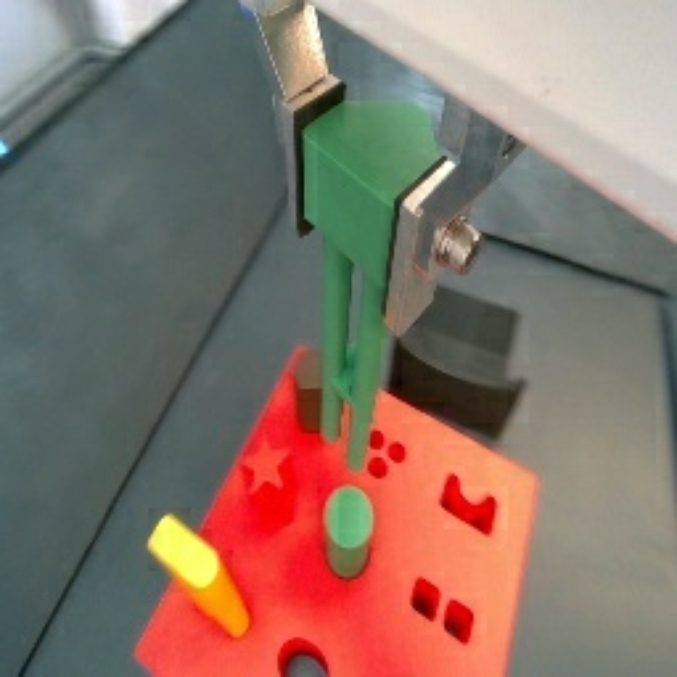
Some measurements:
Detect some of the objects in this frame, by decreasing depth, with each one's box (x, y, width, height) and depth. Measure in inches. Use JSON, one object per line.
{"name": "brown hexagonal peg", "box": [294, 349, 29, 85], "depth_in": 13.0}
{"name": "red board with holes", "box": [138, 352, 399, 325], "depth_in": 11.9}
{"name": "red star block", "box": [241, 436, 58, 96], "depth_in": 11.3}
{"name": "green cylinder", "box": [323, 487, 53, 92], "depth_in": 10.8}
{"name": "yellow peg", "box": [148, 513, 103, 124], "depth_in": 8.5}

